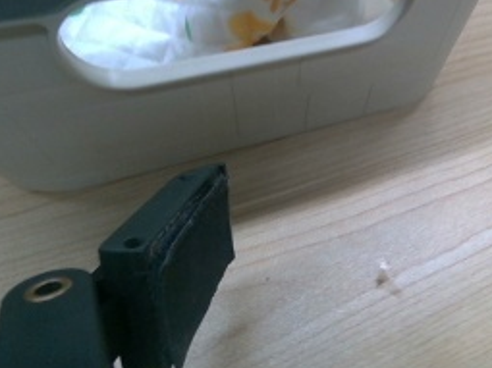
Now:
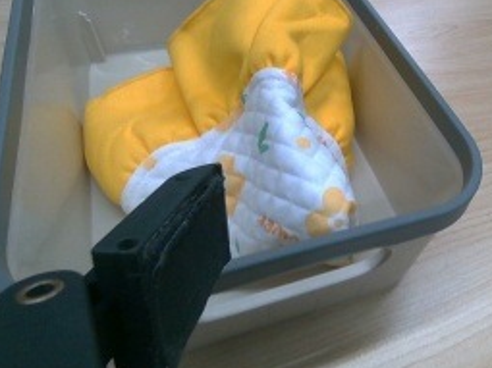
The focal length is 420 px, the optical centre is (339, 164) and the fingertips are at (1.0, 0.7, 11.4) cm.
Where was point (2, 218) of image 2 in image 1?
out of view
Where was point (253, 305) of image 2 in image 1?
[210, 69]
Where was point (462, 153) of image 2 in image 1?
out of view
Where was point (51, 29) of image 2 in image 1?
out of view
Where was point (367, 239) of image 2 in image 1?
out of view
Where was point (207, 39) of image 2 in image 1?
out of view
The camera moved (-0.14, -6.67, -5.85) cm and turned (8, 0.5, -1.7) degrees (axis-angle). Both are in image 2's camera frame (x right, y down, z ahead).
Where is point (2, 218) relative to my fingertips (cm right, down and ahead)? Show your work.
Same point in image 1: out of view, so can't triangulate
Depth by eye ≈ 14.6 cm
Right of the camera ≈ -11.9 cm
Down from the camera ≈ 1.9 cm
Offset = (right, down, depth) - fingertips = (-11.9, 1.9, 14.6) - (1.0, 0.7, 11.4) = (-12.9, 1.2, 3.2) cm
If I closed now, would that point be between the fingertips? no
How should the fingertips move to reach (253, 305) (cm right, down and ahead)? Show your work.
Same point in image 1: (210, 69)
Lens distortion: small
With the camera's turn undone = (210, 69) rotated by (-8, -0.5, 1.7) degrees = (211, 125)
Parallax in y = 125 - 305 = -180 px
Pixels from centre = 125 - 164 = -39 px
Depth = (focal length · move down - pixels from centre · move ahead) / parallax = (420 · (-6.67) - (-39) · (-5.85)) / (-180) = (-2801.4 - 228.15) / (-180) = -3029.55 / (-180) = 16.8 cm
Right of the camera = (x - centre x) · depth / focal length = (253 - 339) · 16.8 / 420 = -3.4 cm
Down from the camera = (y - centre y) · depth / focal length = (305 - 164) · 16.8 / 420 = 5.6 cm
Offset = (right, down, depth) - fingertips = (-3.4, 5.6, 16.8) - (1.0, 0.7, 11.4) = (-4.4, 4.9, 5.4) cm
If I closed now, would that point be between the fingertips? no
